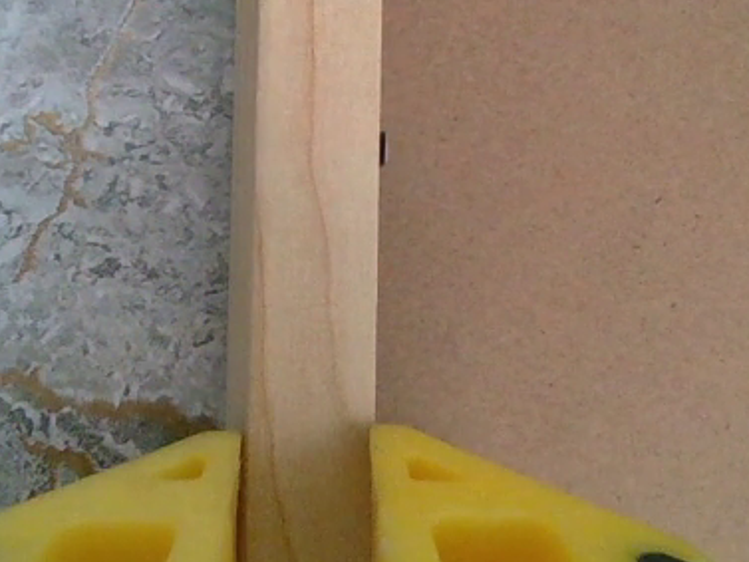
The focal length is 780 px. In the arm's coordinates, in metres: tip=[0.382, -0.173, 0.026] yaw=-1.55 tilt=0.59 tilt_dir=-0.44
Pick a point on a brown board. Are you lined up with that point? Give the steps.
Brown board: at (650, 203)
Going straight down, the gripper lands at: (302, 477)
Gap right in the picture ≈ 0.055 m
Gap up in the picture ≈ 0.033 m
Picture right, in the arm's axes = (cos(yaw), sin(yaw)) = (cos(-1.55), sin(-1.55)) = (0.021, -1.000)
Picture up, in the arm's axes = (-sin(yaw), cos(yaw)) = (1.000, 0.021)
Move = gap right * picture right + gap up * picture up = 0.055 * (0.021, -1.000) + 0.033 * (1.000, 0.021) = (0.034, -0.054) m
Target = tip + move = (0.382, -0.173) + (0.034, -0.054) = (0.416, -0.227) m
Distance to move = sqrt(0.034^2 + (-0.054)^2) = 0.064 m
Lined up (within 0.02 m)? 0.064 >= 0.02, so no
